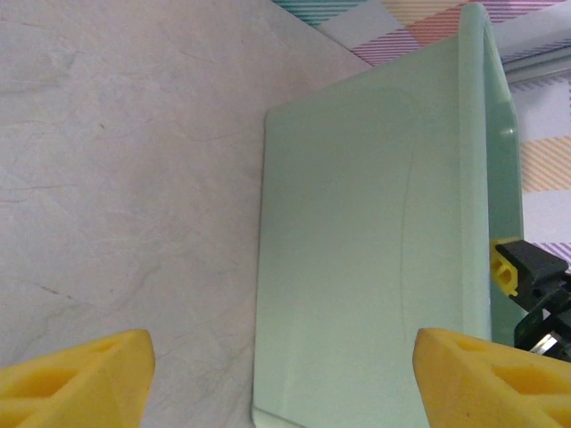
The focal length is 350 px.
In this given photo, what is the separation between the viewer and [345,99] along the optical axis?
0.920ft

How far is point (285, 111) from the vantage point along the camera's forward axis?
1.073 ft

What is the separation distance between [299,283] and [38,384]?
22.8 centimetres

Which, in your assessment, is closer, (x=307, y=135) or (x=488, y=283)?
(x=488, y=283)

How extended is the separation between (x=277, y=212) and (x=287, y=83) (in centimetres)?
15.5

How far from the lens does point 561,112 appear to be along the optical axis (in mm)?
570

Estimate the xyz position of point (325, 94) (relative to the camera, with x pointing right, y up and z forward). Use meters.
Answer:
(0.038, 0.103, 0.298)

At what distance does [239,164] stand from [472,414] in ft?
0.897

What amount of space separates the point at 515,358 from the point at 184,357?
23.7cm

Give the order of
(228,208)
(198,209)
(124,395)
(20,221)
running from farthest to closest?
(228,208) > (198,209) > (20,221) > (124,395)

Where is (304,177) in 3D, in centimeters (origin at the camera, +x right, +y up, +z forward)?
(2.1, 3.2, 29.9)

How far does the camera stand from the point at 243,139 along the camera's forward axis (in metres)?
0.321

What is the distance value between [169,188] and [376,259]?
157 millimetres

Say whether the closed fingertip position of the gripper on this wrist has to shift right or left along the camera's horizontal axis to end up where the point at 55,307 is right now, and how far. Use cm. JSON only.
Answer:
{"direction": "left", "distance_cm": 12.8}

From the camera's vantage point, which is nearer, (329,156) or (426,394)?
(426,394)

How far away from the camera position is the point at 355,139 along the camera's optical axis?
26.8cm

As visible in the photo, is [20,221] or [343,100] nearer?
[20,221]

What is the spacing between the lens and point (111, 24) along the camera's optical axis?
0.229 metres

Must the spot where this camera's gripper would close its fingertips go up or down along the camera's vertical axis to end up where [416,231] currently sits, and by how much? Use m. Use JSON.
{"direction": "up", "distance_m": 0.025}

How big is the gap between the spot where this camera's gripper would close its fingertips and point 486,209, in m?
0.161

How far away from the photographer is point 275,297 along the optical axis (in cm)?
30.6

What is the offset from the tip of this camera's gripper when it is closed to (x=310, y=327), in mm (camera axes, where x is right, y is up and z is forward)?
(23, -53, 182)

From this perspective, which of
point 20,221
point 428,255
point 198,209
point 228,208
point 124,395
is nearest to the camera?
point 124,395

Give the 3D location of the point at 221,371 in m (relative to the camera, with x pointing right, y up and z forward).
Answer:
(-0.048, -0.129, 0.288)

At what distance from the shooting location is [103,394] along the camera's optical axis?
69 mm

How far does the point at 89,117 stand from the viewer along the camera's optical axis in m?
0.215

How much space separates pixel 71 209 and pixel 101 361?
0.163 m
